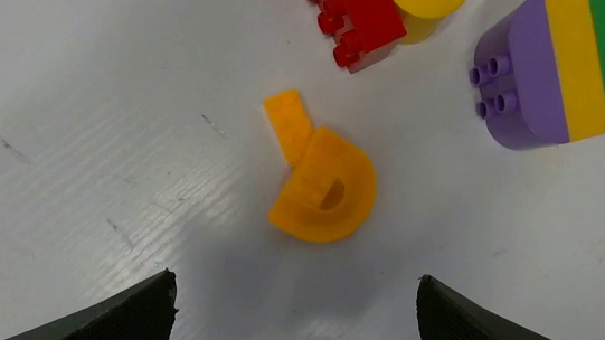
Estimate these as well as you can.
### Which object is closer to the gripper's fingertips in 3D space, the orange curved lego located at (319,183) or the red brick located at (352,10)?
The orange curved lego.

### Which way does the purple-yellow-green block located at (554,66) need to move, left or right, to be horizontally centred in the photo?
Left.

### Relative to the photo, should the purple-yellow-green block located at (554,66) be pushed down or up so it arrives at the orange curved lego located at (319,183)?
Down.

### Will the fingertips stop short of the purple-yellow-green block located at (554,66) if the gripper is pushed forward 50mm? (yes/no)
Yes.

